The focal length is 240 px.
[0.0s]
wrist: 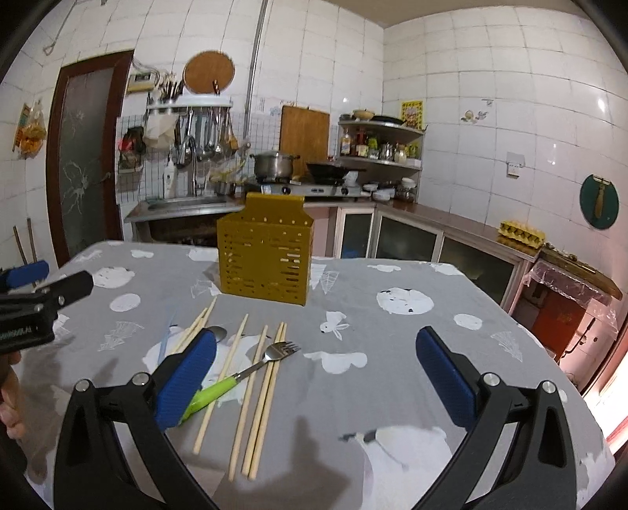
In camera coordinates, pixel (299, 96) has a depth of 161.9 cm.
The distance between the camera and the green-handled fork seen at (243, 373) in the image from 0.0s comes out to 23.8 cm.
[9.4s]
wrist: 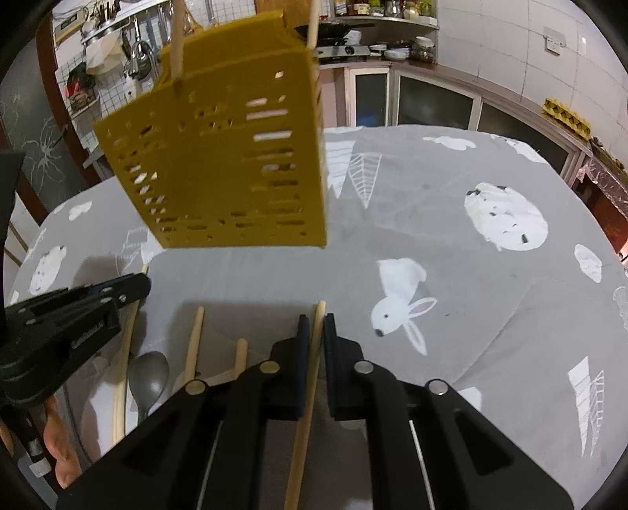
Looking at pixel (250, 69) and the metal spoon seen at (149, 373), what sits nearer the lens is pixel (250, 69).
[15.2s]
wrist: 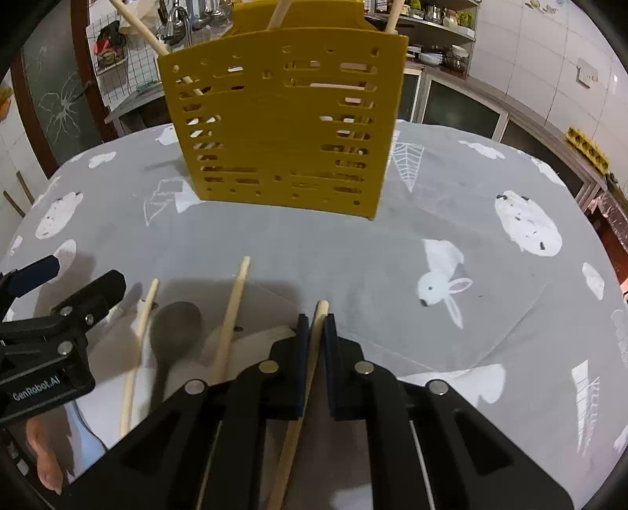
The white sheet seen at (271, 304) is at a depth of 13.6 cm.
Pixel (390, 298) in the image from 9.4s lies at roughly 14.3 cm from the camera.
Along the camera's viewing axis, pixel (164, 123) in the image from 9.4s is 10.1 cm out.
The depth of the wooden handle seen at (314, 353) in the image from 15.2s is 11.3 cm.
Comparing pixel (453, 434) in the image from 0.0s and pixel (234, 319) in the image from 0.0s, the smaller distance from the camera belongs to pixel (453, 434) in the image from 0.0s.
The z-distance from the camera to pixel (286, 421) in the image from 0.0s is 19.4 cm.
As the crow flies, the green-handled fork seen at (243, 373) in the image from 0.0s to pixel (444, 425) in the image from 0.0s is 22.6 cm.
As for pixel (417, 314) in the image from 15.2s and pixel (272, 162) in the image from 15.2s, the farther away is pixel (272, 162) in the image from 15.2s.
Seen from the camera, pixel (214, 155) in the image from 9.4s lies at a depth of 12.1 cm.
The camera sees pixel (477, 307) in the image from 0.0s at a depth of 40.5 cm.
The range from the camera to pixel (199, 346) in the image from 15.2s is 11.9 cm.
